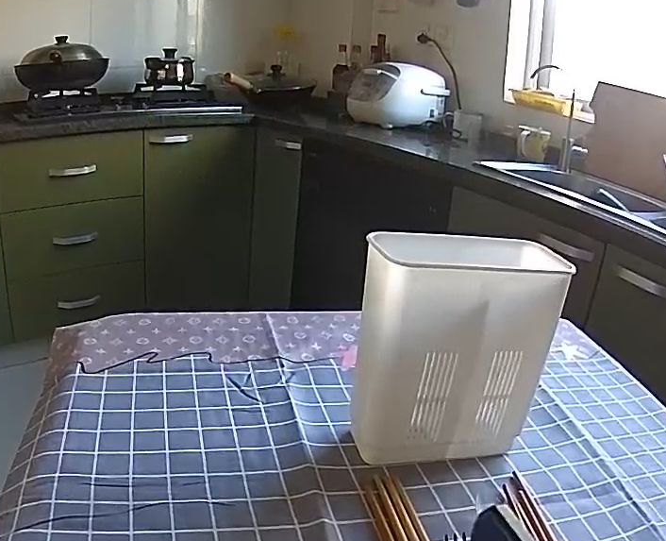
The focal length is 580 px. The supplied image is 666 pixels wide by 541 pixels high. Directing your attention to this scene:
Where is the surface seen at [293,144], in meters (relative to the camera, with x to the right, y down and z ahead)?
(-0.113, -0.393, 1.788)

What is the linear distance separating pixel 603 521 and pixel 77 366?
466mm

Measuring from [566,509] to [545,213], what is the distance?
81.1 centimetres

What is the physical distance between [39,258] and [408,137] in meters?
1.192

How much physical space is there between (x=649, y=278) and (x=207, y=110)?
1.436 meters

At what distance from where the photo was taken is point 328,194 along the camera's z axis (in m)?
1.692

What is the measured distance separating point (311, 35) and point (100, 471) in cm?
230.7

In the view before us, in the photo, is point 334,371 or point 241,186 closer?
point 334,371

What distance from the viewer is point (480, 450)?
17.04 inches

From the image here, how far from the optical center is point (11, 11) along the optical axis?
1773mm

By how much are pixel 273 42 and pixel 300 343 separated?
2200mm

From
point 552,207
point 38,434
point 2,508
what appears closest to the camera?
point 2,508

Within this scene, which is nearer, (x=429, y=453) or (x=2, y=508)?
(x=2, y=508)

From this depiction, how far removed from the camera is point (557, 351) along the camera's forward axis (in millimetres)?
633

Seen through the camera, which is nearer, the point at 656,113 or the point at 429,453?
the point at 429,453

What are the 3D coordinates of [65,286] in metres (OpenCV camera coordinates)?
(-0.859, 0.037, 1.738)

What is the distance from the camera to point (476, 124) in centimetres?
183.4

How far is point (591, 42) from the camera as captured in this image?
1605 millimetres

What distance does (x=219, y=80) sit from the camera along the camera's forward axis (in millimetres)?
2239

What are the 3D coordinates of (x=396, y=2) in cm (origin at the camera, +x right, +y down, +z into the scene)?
(27.6, -102.7, 205.9)

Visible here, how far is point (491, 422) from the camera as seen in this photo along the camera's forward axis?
0.423 meters

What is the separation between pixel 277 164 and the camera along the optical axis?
188.2cm

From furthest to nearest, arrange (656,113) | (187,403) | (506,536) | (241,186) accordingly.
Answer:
(241,186) → (656,113) → (187,403) → (506,536)
